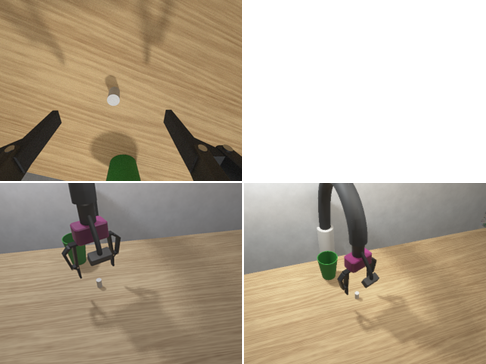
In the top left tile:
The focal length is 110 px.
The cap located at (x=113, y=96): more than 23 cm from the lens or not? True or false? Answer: false
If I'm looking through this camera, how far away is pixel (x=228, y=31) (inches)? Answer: 5.9 in
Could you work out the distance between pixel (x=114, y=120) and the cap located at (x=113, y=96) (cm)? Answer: 7.1 cm
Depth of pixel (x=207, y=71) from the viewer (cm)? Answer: 17.0 cm
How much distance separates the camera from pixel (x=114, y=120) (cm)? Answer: 20.4 cm
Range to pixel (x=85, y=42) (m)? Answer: 0.154 m
